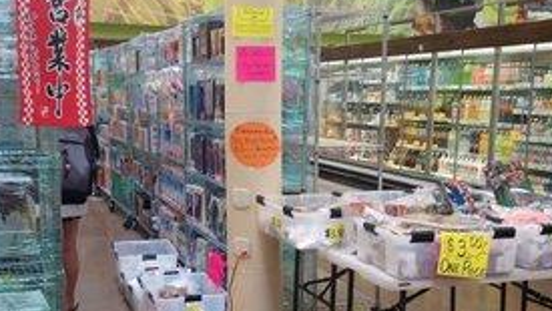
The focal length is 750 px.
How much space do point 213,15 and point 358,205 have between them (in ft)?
7.67

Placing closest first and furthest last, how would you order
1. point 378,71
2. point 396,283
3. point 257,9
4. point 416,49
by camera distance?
point 396,283
point 257,9
point 416,49
point 378,71

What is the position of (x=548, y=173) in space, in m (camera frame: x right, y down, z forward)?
(3.26, 0.22, 9.01)

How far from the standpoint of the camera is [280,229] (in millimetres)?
4300

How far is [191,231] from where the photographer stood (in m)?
6.42

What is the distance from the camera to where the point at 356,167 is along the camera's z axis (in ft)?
39.9

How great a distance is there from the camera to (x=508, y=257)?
3.49m

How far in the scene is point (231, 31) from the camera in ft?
14.8

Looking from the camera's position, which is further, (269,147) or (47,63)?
(269,147)

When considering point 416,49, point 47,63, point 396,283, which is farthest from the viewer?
point 416,49

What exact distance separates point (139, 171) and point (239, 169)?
459 cm

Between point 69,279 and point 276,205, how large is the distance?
196 cm

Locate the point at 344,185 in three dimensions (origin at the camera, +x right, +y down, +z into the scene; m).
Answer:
(1.10, 0.49, 12.13)

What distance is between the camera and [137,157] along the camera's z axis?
9.12m

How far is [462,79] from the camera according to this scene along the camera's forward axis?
10.2 m

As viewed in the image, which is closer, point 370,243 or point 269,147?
point 370,243

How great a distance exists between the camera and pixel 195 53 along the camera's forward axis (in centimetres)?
623

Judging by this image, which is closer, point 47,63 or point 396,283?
point 47,63

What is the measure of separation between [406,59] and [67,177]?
22.9 feet

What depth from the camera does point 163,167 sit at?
7.58 m

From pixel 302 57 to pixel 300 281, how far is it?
1.54 m

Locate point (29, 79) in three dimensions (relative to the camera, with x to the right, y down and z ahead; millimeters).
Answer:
(-850, -260, 2611)

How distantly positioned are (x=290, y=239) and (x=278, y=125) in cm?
86
